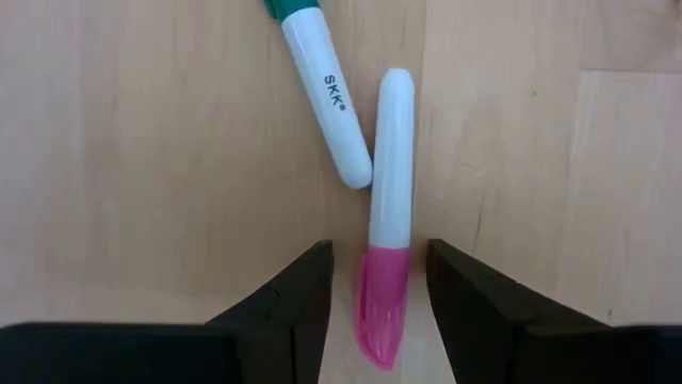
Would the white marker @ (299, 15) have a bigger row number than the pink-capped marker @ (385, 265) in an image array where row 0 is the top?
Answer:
no
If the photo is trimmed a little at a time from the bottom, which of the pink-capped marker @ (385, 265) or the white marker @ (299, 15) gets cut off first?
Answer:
the pink-capped marker
